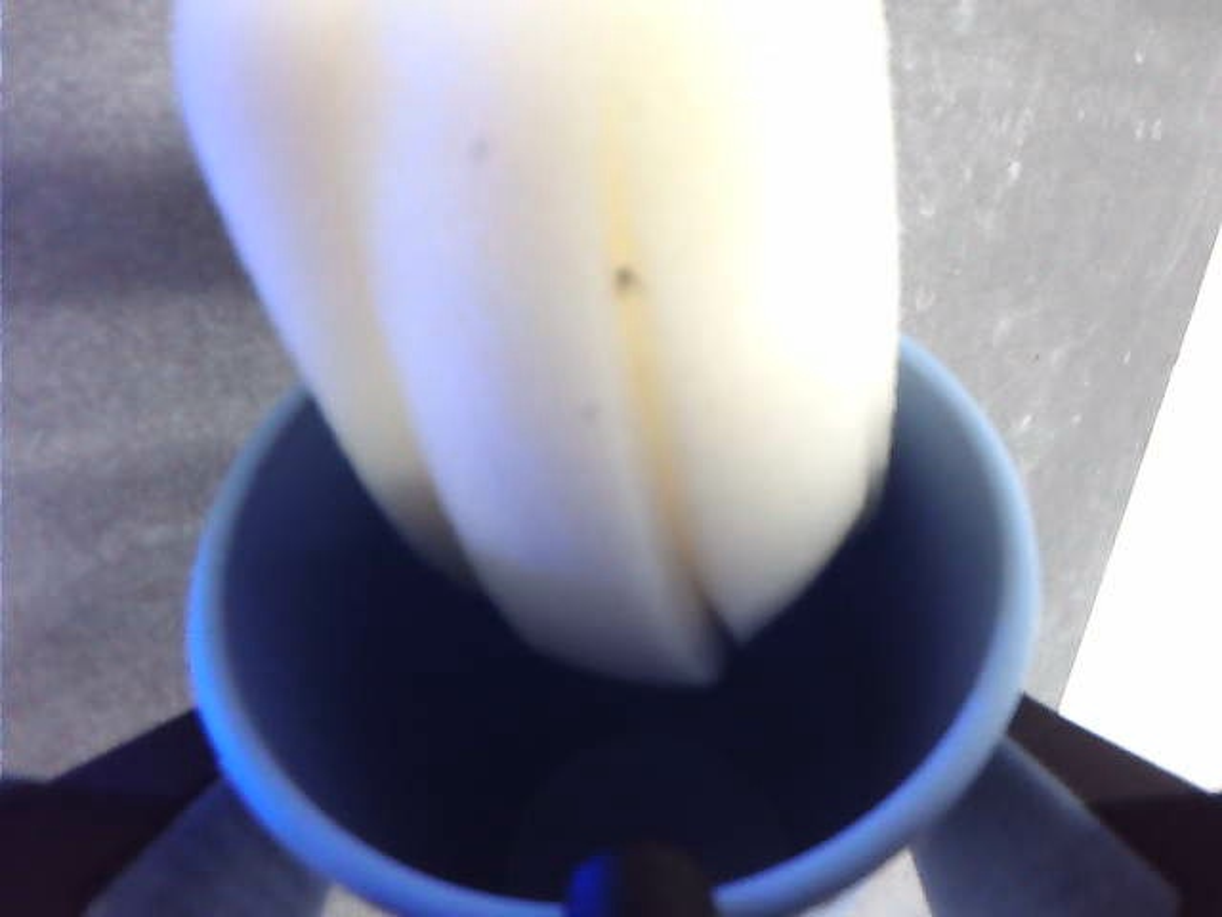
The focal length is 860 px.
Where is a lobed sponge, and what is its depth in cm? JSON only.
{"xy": [575, 325], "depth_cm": 6.5}
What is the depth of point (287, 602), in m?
0.086
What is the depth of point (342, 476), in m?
0.096
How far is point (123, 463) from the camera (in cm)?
14.7
